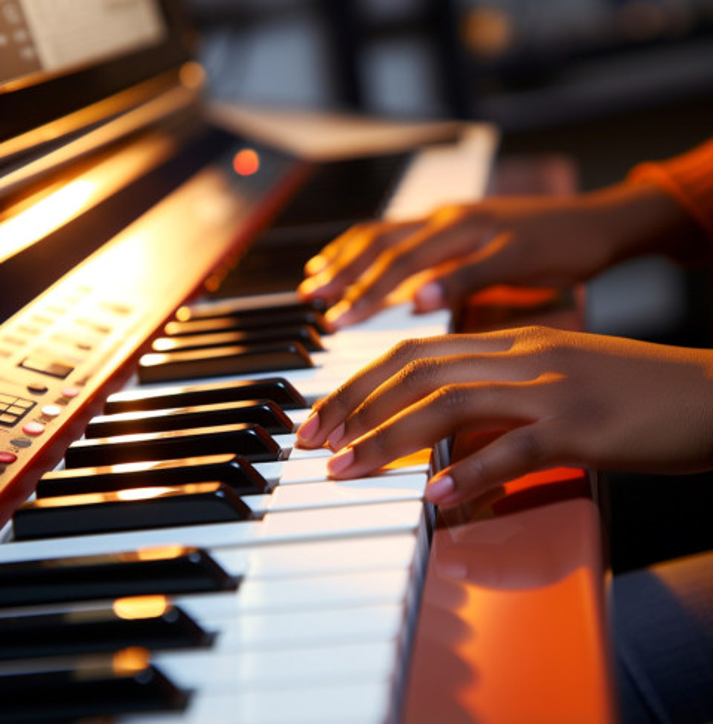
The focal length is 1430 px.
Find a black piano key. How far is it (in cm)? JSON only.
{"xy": [128, 509], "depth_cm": 49.1}
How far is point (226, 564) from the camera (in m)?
0.461
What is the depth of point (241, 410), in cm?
54.9
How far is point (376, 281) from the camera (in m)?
0.700
